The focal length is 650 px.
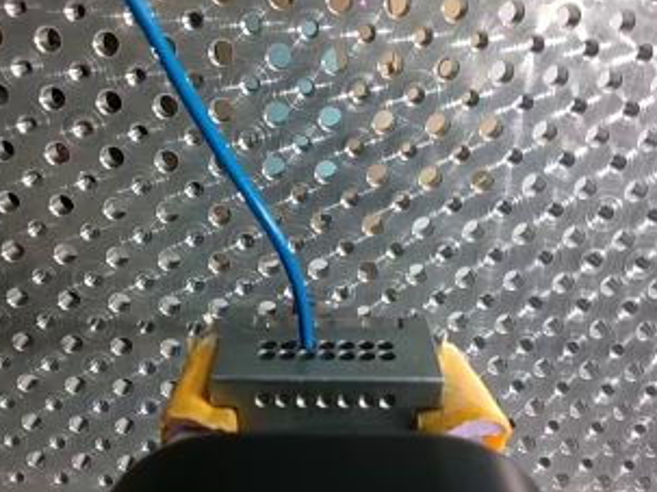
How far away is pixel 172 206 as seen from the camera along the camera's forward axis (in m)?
0.255

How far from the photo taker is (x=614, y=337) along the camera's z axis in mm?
281

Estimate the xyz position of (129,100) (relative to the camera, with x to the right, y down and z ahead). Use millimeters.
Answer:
(-72, -53, 238)

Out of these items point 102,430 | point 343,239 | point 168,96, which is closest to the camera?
point 168,96

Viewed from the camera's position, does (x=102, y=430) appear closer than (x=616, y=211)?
No

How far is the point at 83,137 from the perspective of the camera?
242 millimetres

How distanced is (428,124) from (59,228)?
147 millimetres

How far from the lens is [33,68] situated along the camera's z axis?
0.765ft

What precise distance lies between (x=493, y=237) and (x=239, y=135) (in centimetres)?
10.8

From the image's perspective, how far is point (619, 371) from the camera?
0.287 metres

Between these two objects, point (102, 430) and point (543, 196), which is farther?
point (102, 430)

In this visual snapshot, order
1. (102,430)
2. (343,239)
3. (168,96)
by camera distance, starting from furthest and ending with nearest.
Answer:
(102,430)
(343,239)
(168,96)

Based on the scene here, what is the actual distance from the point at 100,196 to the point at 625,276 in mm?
213

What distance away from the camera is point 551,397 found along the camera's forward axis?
0.290 m

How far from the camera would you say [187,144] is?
0.802 feet

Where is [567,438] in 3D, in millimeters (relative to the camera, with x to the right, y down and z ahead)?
(109, 89, 300)

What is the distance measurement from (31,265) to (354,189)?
13.2 centimetres

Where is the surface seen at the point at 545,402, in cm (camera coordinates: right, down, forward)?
(9.7, 7.0, 29.1)

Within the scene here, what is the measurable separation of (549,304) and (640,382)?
0.060 meters

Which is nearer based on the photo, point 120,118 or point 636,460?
point 120,118

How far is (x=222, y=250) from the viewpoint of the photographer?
0.260 meters

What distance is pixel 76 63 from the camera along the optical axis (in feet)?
0.767

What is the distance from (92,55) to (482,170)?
5.86 inches
